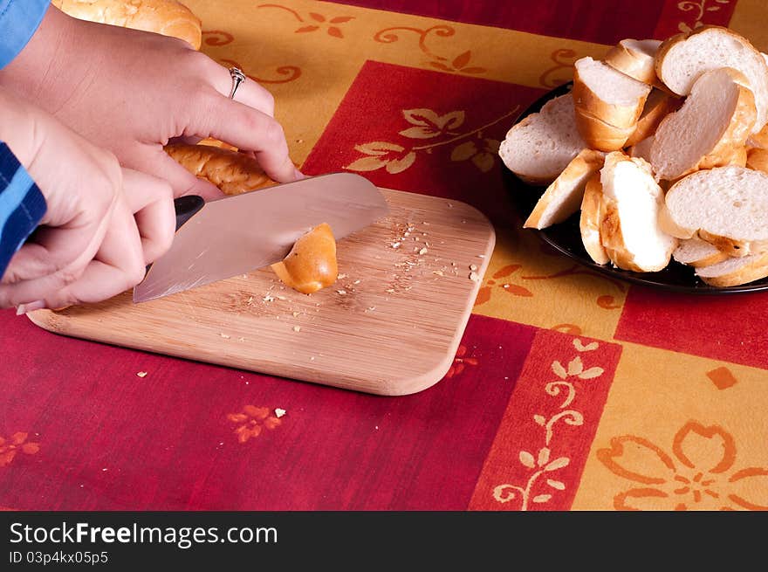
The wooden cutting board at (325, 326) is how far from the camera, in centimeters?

Somewhere near 94.5cm.

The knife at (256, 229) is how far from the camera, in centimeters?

Somewhere near 97.6cm.

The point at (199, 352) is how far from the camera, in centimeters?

Somewhere near 93.4cm.

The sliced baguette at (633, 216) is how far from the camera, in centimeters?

Somewhere near 93.6cm.

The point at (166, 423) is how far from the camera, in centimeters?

Somewhere near 90.3cm.

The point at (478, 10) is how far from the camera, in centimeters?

Somewhere near 129.0cm.

